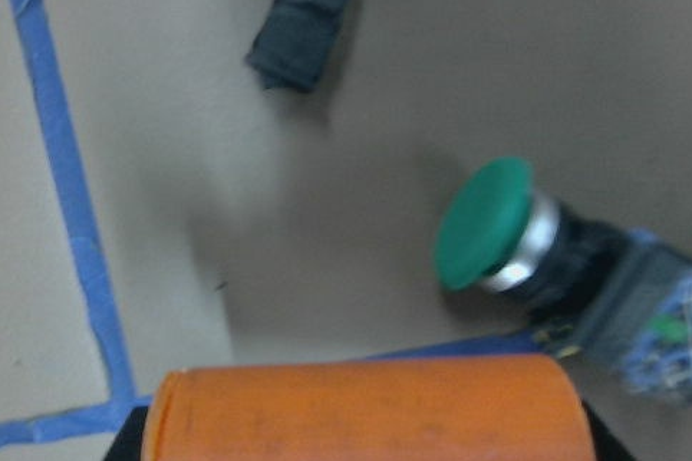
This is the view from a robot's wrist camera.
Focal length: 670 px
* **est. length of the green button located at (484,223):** 3.9 cm
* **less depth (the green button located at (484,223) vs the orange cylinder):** The orange cylinder
